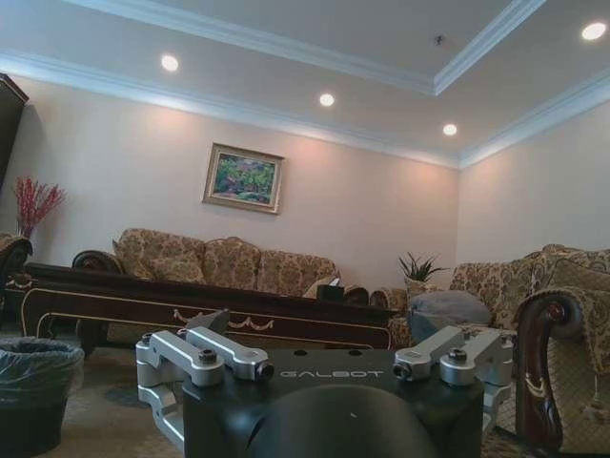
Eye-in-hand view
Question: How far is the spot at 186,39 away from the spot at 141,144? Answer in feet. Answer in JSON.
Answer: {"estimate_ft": 3.9}

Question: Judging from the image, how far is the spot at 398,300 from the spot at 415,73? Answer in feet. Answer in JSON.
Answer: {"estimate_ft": 6.8}

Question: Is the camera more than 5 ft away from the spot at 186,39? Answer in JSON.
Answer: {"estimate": true}

